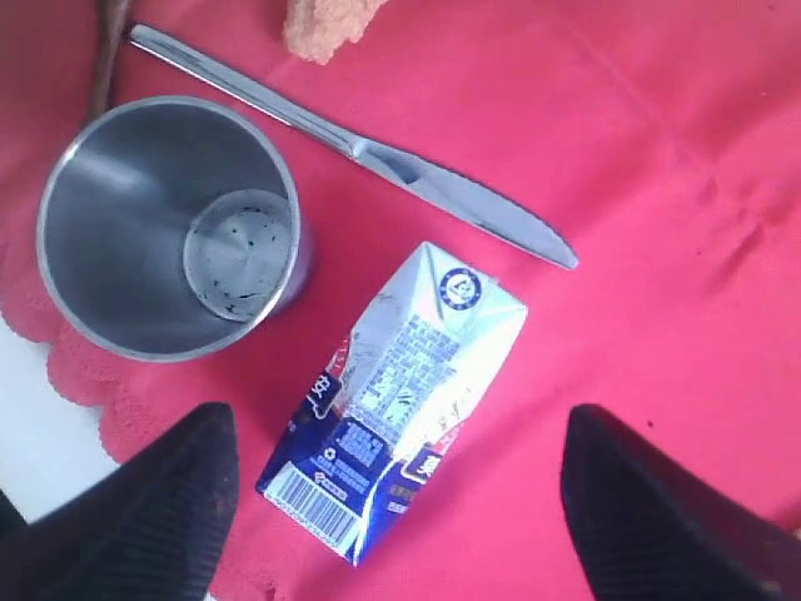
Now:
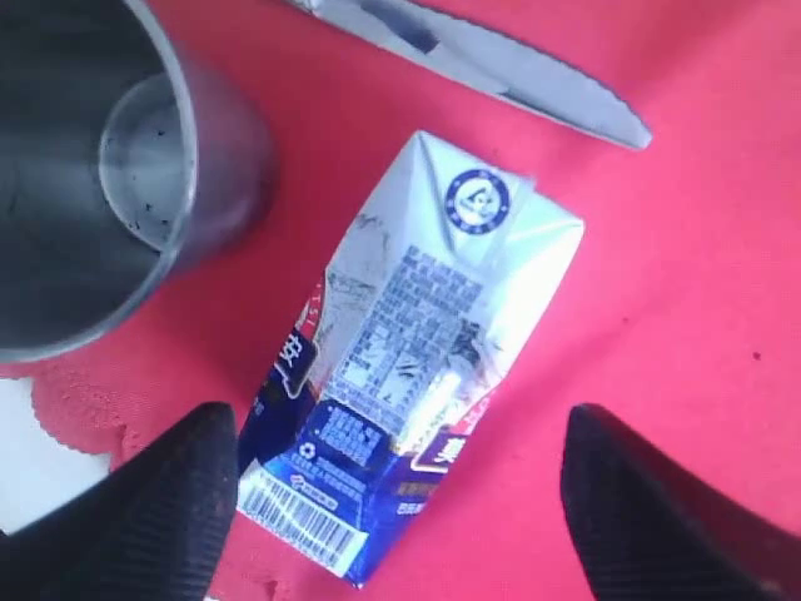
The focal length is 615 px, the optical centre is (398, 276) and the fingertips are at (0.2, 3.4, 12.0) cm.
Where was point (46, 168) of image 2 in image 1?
[155, 246]
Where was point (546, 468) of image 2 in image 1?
[495, 502]
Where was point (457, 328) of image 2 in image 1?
[441, 372]
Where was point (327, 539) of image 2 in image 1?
[336, 523]
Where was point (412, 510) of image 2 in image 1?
[398, 509]
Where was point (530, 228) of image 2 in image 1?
[493, 308]
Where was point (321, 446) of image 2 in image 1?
[339, 451]
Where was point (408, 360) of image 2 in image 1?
[407, 392]
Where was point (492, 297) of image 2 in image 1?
[465, 353]
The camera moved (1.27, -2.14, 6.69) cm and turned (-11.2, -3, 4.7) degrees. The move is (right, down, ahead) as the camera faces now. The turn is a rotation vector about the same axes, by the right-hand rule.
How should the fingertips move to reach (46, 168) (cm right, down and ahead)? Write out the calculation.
Match in image 1: (155, 246)
Lens distortion: small
Corrected for the turn = (155, 246) rotated by (11.2, 3, -4.7) degrees = (179, 144)
Disparity in x = 179 - 46 = 133 px
Pixels from centre = 179 - 398 = -219 px
Depth = (focal length * move right - pixels from centre * move ahead) / disparity = (615 * 1.27 - (-219) * 6.69) / 133 = (781.05 - (-1465.11)) / 133 = 2246.16 / 133 = 16.9 cm
Right of the camera: about -9.5 cm
Down from the camera: about -2.9 cm
From the fingertips = (right, down, depth) - fingertips = (-9.5, -2.9, 16.9) - (0.2, 3.4, 12.0) = (-9.7, -6.3, 4.9) cm
Between the fingers? no
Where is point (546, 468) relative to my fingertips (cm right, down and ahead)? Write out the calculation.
Match in image 1: (495, 502)
Lens distortion: small
Corrected for the turn = (495, 502) rotated by (11.2, 3, -4.7) degrees = (536, 365)
Disparity in y = 365 - 468 = -103 px
Pixels from centre = 365 - 276 = 89 px
Depth = (focal length * move down - pixels from centre * move ahead) / disparity = (615 * (-2.14) - 89 * 6.69) / (-103) = (-1316.1 - 595.41) / (-103) = -1911.51 / (-103) = 18.6 cm
Right of the camera = (x - centre x) * depth / focal length = (546 - 398) * 18.6 / 615 = 4.5 cm
Down from the camera = (y - centre y) * depth / focal length = (468 - 276) * 18.6 / 615 = 5.8 cm
From the fingertips = (right, down, depth) - fingertips = (4.5, 5.8, 18.6) - (0.2, 3.4, 12.0) = (4.3, 2.4, 6.6) cm
Between the fingers? no
